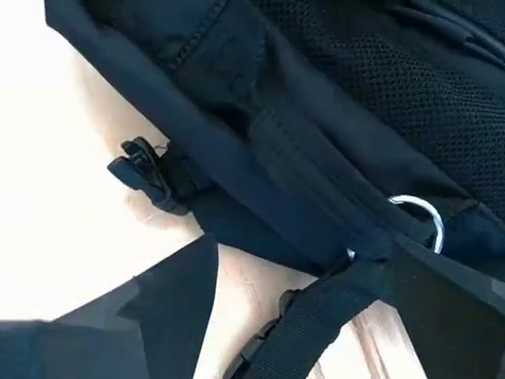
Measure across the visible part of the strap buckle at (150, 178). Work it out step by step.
True size ≈ 3.6 cm
Endpoints: (129, 157), (185, 213)
Size in pixels = sqrt((185 - 129)^2 + (213 - 157)^2) = 79 px
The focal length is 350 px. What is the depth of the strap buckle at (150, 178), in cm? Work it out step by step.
Depth = focal length * true size / size in pixels = 350 * 3.6 / 79 = 15.9 cm
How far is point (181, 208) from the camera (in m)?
0.16
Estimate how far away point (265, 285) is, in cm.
17.8
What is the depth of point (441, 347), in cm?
7.9
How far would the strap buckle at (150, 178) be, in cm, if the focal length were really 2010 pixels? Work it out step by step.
Depth = focal length * true size / size in pixels = 2010 * 3.6 / 79 = 91.6 cm
